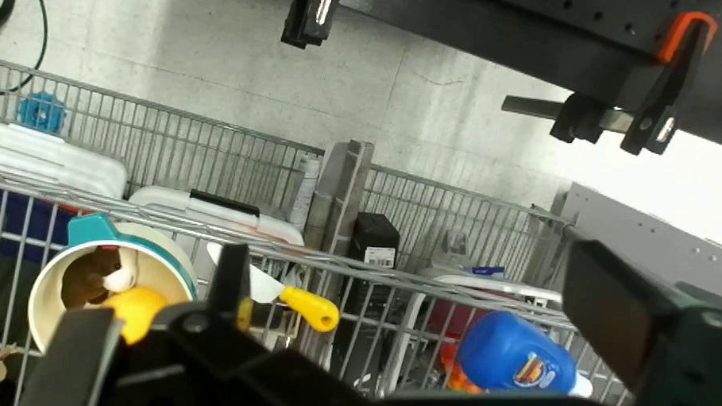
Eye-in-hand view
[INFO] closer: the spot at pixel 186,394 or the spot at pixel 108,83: the spot at pixel 186,394
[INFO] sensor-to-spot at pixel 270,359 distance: 0.097 m
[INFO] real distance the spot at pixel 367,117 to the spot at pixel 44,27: 0.650 m
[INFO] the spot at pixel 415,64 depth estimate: 1.195 m
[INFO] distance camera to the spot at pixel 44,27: 1.058 m
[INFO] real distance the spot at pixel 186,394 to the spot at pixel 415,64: 1.139 m
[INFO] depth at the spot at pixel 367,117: 1.208 m
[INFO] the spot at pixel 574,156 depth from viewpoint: 1.306 m
